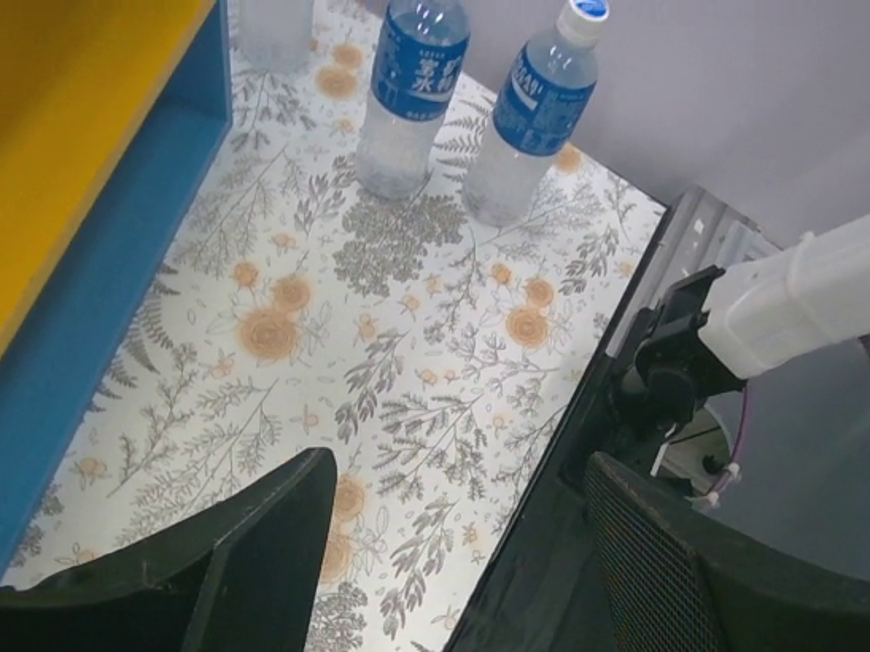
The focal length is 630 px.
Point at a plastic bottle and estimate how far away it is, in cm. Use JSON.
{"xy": [427, 32], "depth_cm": 42.3}
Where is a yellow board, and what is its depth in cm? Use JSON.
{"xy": [66, 75], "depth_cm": 35.4}
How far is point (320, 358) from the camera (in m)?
0.488
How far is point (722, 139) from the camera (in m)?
0.629
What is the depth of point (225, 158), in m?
0.532
